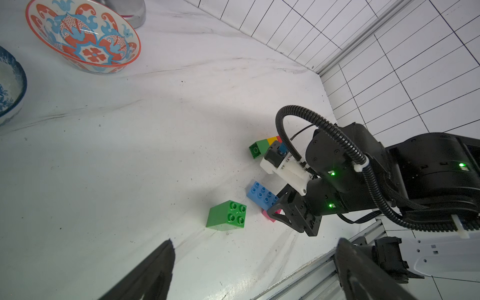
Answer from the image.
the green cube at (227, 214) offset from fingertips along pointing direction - 0.117 m
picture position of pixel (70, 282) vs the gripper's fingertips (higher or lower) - lower
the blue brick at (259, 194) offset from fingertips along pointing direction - 0.212 m
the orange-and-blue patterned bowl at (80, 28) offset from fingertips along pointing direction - 0.266 m
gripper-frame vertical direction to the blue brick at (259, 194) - down
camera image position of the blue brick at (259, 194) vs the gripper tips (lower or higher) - higher
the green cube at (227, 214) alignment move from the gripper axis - 0.030 m left; 0.099 m down
